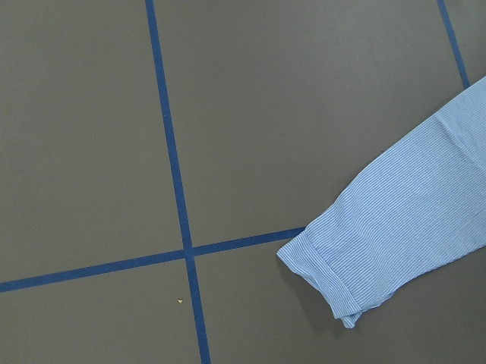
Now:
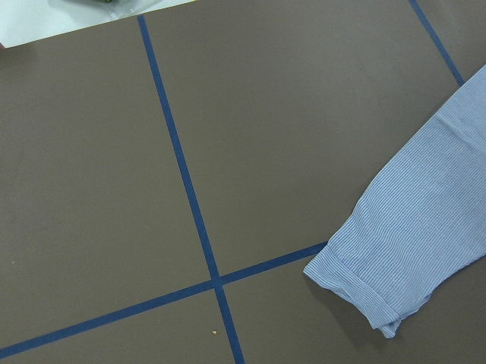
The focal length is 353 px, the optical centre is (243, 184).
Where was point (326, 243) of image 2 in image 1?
[303, 229]
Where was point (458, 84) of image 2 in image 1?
[463, 86]
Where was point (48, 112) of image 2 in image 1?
[27, 44]
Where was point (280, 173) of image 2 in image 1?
[269, 150]
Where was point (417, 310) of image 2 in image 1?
[379, 305]
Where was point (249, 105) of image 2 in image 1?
[248, 72]
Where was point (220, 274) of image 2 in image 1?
[193, 245]
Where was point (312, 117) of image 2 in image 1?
[311, 97]
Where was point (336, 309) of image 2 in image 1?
[303, 293]
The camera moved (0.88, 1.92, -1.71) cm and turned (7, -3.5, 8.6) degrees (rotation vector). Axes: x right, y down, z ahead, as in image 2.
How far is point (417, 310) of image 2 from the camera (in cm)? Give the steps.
Same point in image 1: (379, 305)
Lens distortion: small
Without the rotation = (379, 305) rotated by (-7, 3.5, -8.6) degrees = (433, 334)
Disparity in y = 334 - 310 = 24 px
Pixels from centre = 334 - 184 = 150 px
Depth = (focal length × move down - pixels from centre × move ahead) / disparity = (353 × 1.92 - 150 × (-1.71)) / 24 = (677.76 - (-256.5)) / 24 = 934.26 / 24 = 38.9 cm
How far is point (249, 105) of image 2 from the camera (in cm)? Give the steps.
Same point in image 1: (248, 72)
Lens distortion: small
Without the rotation = (248, 72) rotated by (-7, 3.5, -8.6) degrees = (256, 117)
Disparity in y = 117 - 105 = 12 px
Pixels from centre = 117 - 184 = -67 px
Depth = (focal length × move down - pixels from centre × move ahead) / disparity = (353 × 1.92 - (-67) × (-1.71)) / 12 = (677.76 - 114.57) / 12 = 563.19 / 12 = 46.9 cm
